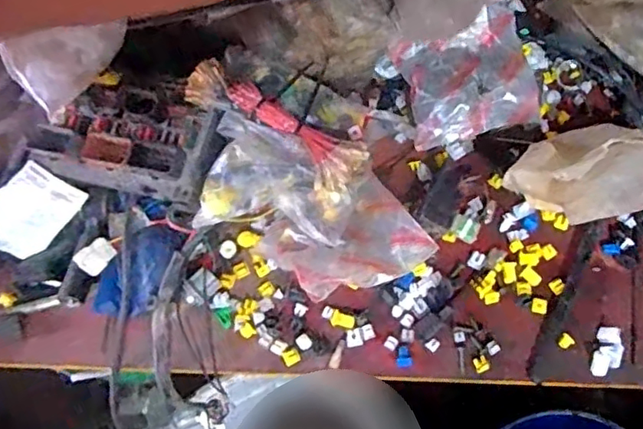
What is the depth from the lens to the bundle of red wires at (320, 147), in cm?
51.0
